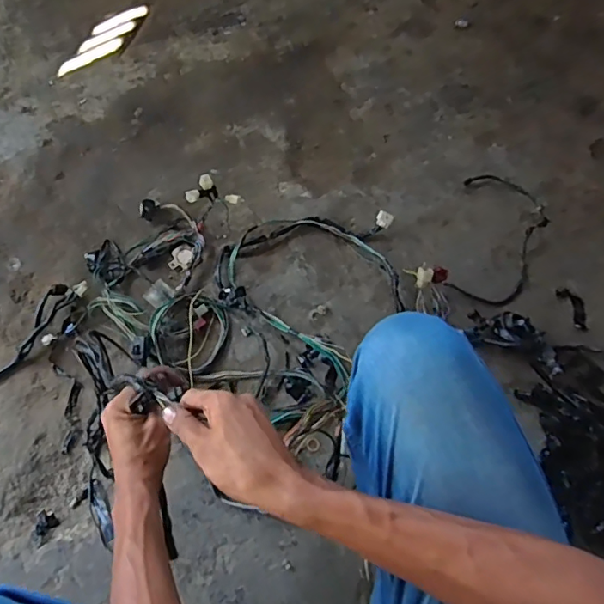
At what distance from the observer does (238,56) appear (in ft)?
3.564

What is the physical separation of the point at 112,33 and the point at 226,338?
78.8 cm

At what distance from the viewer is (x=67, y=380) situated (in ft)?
2.629

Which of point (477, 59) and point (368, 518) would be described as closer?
point (368, 518)

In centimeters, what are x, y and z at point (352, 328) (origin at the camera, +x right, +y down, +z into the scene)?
(7.9, 4.2, 85.8)

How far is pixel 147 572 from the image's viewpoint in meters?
0.438

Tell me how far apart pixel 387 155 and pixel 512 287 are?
13.33 inches

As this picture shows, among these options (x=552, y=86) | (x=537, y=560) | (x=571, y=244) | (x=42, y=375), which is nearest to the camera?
(x=537, y=560)

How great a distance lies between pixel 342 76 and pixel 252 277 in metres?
0.528

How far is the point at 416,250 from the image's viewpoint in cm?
91.9

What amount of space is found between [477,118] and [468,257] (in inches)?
13.09

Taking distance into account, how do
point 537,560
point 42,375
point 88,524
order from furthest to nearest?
point 42,375 → point 88,524 → point 537,560

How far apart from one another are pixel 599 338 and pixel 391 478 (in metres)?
0.600

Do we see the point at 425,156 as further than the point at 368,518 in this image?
Yes

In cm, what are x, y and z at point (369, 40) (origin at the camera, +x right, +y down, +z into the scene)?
(14.6, -59.5, 113.0)

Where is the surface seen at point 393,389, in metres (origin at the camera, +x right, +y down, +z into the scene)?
(0.074, 0.072, 0.438)

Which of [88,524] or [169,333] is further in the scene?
[169,333]

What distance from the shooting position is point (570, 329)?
0.893m

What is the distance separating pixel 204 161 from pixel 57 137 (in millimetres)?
319

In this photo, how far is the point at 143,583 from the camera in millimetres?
428

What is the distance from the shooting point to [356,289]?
89.2 cm

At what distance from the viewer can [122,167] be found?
95.4 cm

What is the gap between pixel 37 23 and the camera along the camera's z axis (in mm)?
1076
